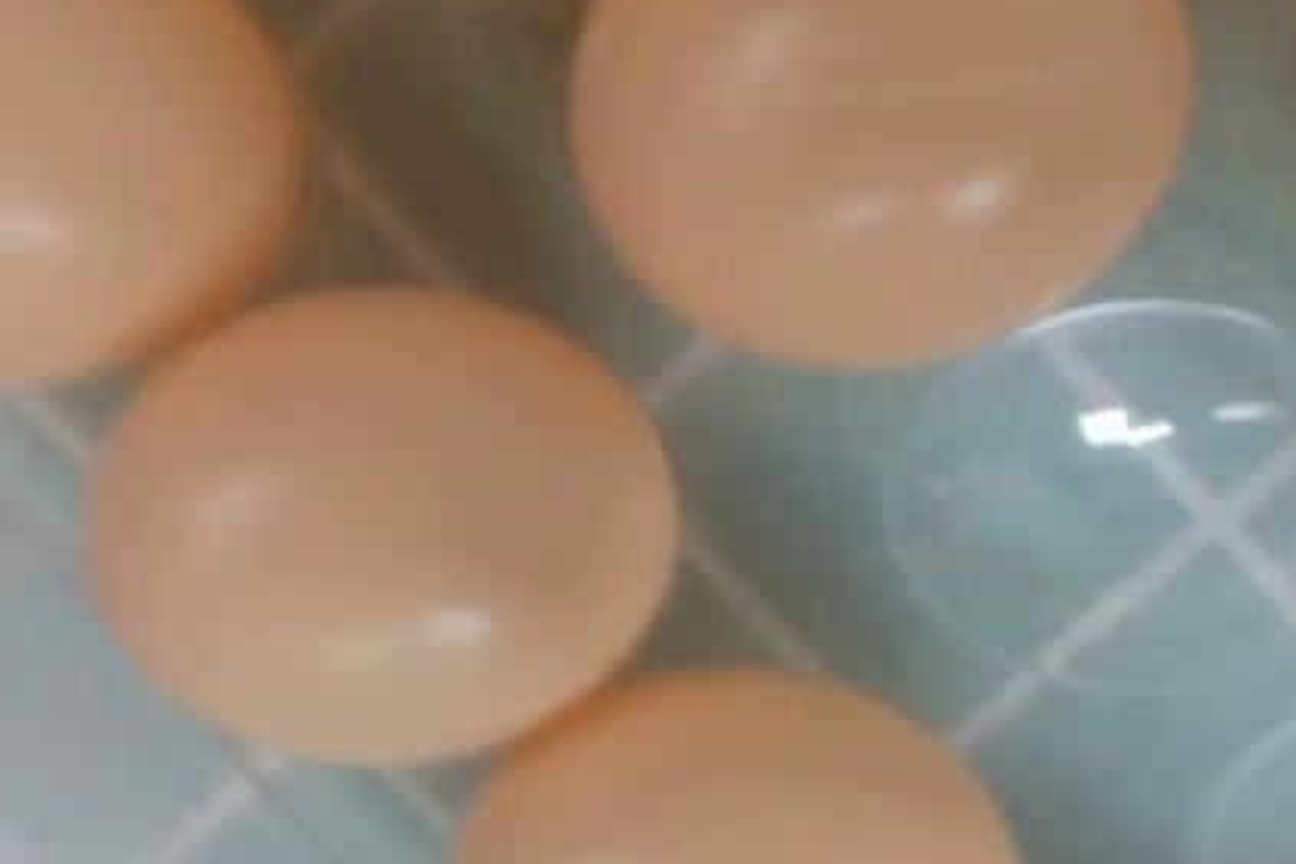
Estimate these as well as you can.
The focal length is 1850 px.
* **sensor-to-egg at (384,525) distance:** 0.15 m.
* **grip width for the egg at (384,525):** 0.05 m.
